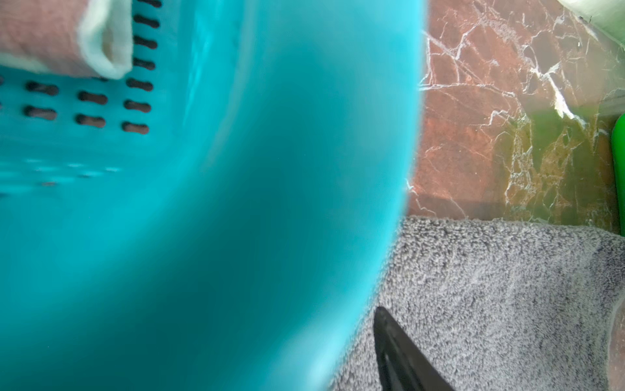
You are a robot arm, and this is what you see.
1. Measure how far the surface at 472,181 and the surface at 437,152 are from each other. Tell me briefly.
About 43 mm, straight-line.
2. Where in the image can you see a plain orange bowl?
I don't see any plain orange bowl in this image.
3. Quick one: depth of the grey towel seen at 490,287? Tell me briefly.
Maybe 181 mm.
